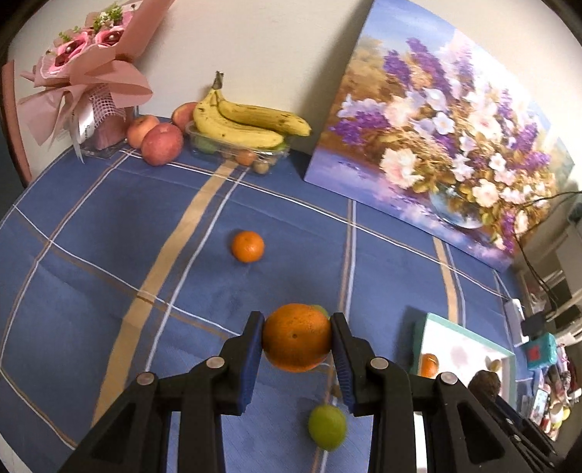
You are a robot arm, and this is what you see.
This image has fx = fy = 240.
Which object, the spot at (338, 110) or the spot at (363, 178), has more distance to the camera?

The spot at (363, 178), it's more distant.

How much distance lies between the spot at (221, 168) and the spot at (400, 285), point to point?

That's roughly 34.8 cm.

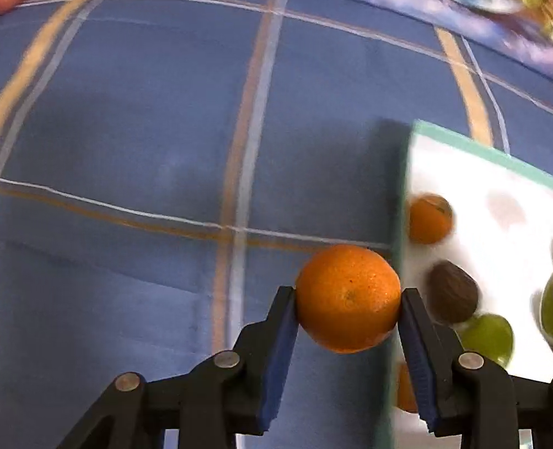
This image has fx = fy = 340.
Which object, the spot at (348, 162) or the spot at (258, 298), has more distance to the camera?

The spot at (348, 162), it's more distant.

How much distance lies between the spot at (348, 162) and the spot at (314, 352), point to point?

That's roughly 13.3 cm.

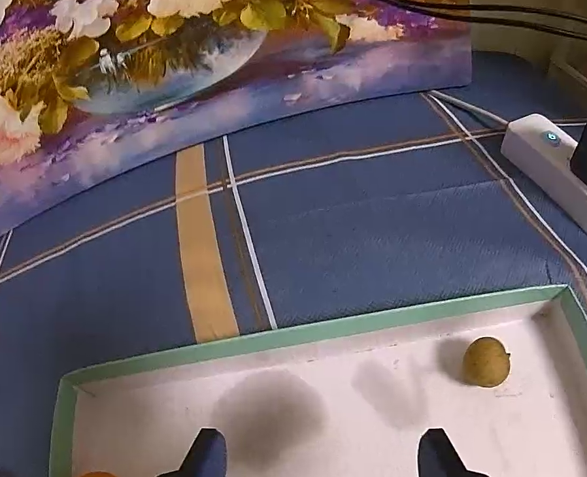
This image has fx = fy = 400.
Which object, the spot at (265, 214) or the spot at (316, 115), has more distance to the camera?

The spot at (316, 115), it's more distant.

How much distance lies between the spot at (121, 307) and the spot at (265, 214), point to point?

That's roughly 11.4 cm.

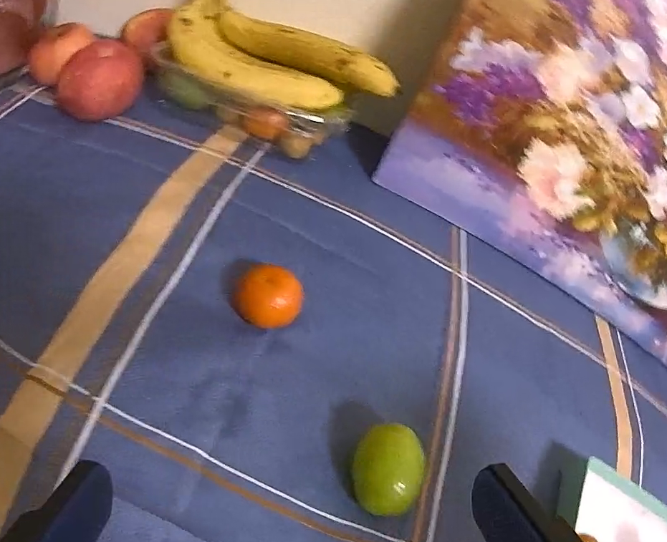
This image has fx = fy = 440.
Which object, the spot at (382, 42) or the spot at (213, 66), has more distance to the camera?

The spot at (382, 42), it's more distant.

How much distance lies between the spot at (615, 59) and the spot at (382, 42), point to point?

That's roughly 22.6 cm.

